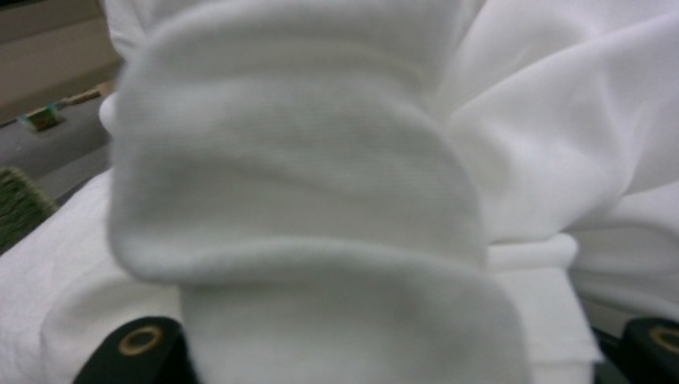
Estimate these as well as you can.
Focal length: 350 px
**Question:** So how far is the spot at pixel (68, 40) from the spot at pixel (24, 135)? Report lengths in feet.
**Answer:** Approx. 2.5 feet.

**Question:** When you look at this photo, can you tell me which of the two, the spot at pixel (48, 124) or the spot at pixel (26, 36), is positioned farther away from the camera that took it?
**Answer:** The spot at pixel (48, 124).

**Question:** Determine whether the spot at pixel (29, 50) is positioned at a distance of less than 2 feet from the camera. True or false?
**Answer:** False.

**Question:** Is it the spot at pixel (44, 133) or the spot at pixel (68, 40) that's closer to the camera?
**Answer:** The spot at pixel (68, 40).

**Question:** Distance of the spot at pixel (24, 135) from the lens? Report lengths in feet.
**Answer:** Approx. 5.8 feet.

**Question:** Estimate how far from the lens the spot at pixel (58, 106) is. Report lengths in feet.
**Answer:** Approx. 6.5 feet.

